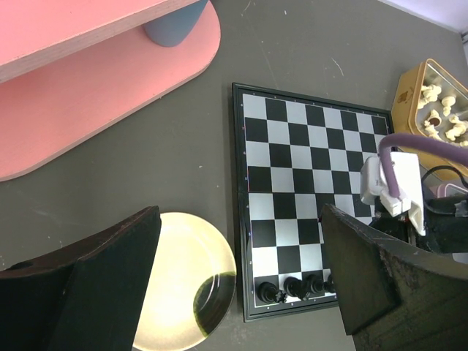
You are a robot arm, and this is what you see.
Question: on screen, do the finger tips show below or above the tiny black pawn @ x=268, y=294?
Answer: The finger tips appear above the tiny black pawn @ x=268, y=294 in the photo.

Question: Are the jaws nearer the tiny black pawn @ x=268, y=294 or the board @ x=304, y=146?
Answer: It's the tiny black pawn that's closer.

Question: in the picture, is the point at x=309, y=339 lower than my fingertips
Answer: Yes.

